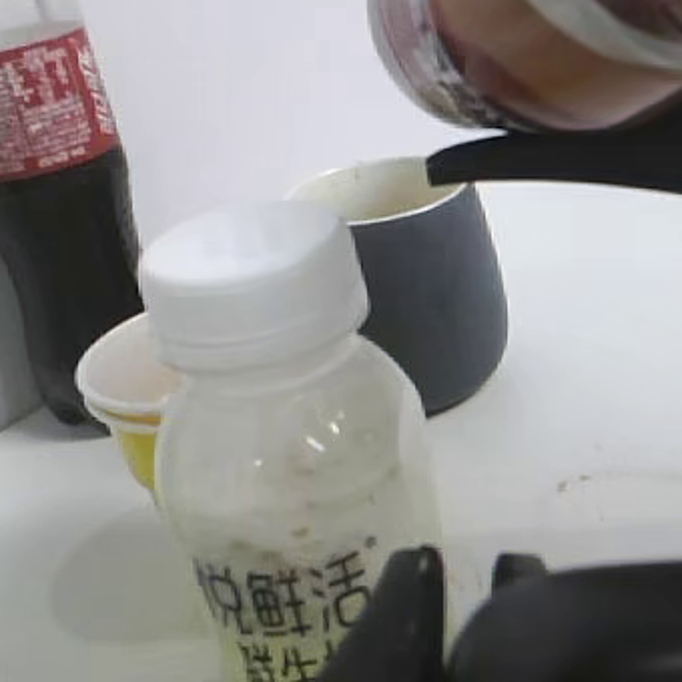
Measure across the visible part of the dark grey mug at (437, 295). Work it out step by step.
True span: about 11.2 cm
Endpoints: (368, 163), (483, 383)
Span in pixels = sqrt((483 - 368)^2 + (383 - 163)^2) = 248 px
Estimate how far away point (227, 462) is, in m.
0.184
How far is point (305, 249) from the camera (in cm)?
17.8
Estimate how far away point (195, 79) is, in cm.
51.0
